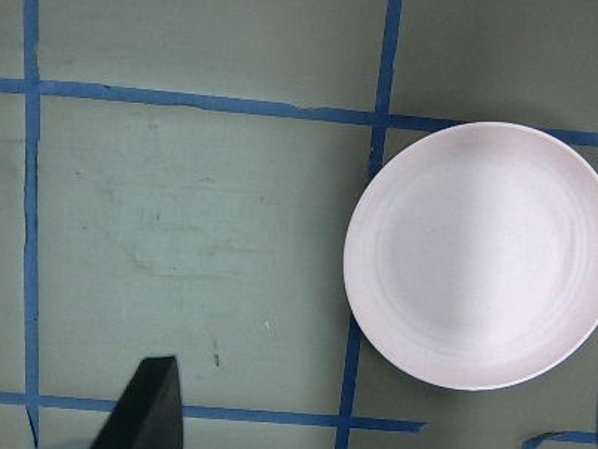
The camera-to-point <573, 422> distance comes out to 55.2 cm.
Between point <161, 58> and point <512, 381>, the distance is 34.1 cm.
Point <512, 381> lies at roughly 50.9 cm from the camera.
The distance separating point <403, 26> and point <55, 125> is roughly 25.0 cm.
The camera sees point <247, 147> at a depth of 49.4 cm.
